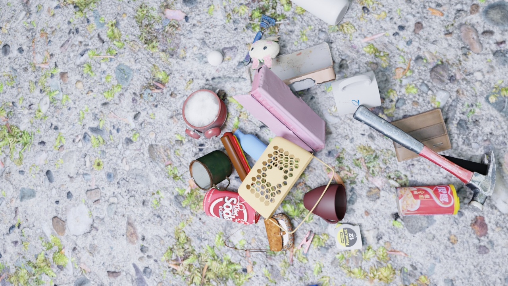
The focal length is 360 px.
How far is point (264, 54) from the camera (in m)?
0.898
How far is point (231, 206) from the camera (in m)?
0.909
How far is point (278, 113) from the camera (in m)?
0.808
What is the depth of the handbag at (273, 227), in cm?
95.0
